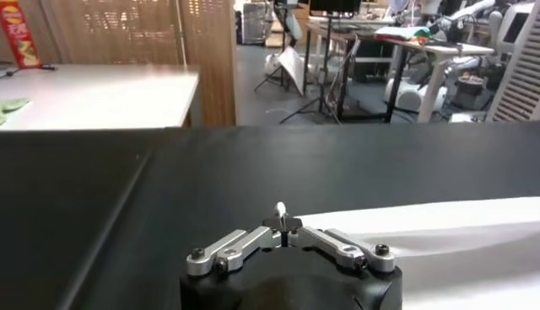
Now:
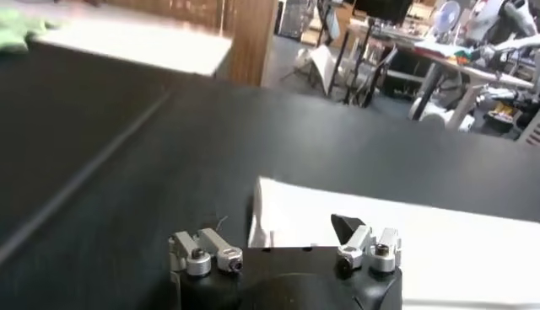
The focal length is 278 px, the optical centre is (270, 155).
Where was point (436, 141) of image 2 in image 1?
[415, 141]
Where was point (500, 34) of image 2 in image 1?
[452, 2]
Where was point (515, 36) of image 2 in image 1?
[467, 3]
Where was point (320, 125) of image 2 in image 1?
[301, 156]
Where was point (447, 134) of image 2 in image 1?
[423, 129]
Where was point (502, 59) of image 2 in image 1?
[459, 26]
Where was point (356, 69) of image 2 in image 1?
[325, 66]
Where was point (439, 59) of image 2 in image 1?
[401, 42]
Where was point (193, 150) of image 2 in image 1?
[182, 221]
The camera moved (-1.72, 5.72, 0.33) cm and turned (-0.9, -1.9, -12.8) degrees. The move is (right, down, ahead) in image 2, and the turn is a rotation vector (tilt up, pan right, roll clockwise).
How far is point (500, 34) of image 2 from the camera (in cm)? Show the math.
In image 1: (452, 2)
Lens distortion: small
With the camera's turn undone = (452, 2) rotated by (0.9, 1.9, 12.8) degrees = (498, 39)
Disparity in y = 39 - 34 = 5 px, too small to triangulate
Depth by eye ≈ 240.3 cm
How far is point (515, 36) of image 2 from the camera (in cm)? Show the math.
In image 1: (467, 3)
Lens distortion: small
With the camera's turn undone = (467, 3) rotated by (0.9, 1.9, 12.8) degrees = (513, 43)
Disparity in y = 43 - 36 = 7 px, too small to triangulate
Depth by eye ≈ 232.0 cm
